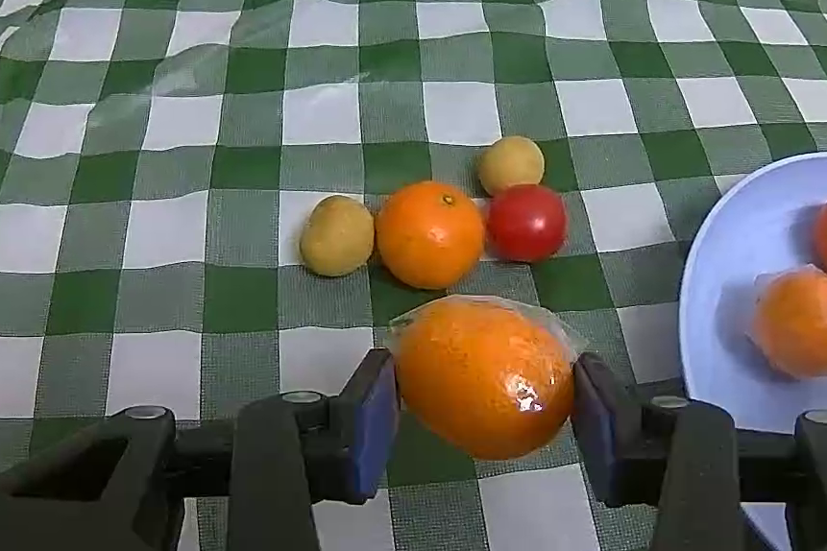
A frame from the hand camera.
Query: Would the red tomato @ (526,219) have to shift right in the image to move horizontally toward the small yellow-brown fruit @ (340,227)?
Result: No.
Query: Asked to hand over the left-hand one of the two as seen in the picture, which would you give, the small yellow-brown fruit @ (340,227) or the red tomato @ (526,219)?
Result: The small yellow-brown fruit.
